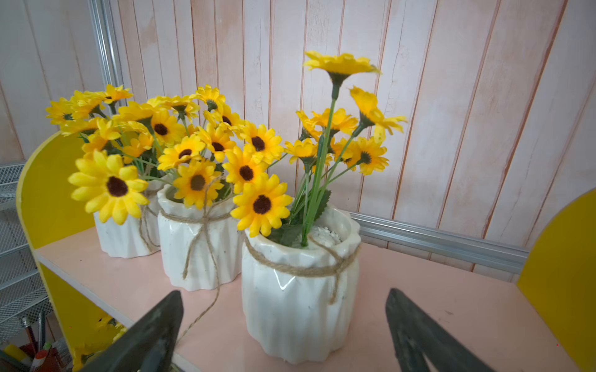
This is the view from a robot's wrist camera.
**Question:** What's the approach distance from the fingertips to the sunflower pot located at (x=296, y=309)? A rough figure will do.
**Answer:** Around 2 centimetres

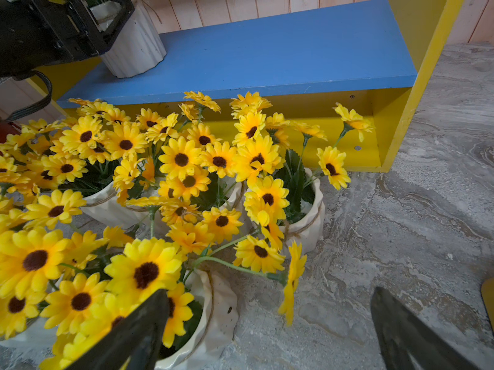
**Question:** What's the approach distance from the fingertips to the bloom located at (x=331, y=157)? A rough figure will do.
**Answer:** Around 12 centimetres

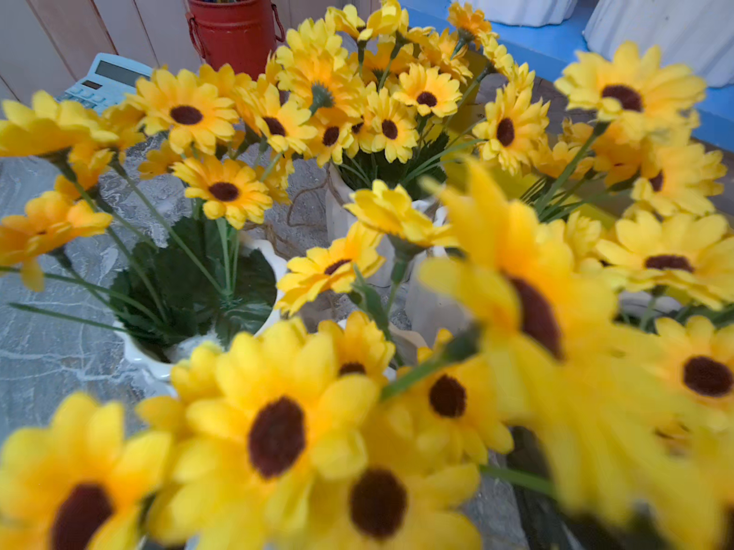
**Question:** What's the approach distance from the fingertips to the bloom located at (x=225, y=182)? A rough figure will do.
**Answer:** Around 8 centimetres

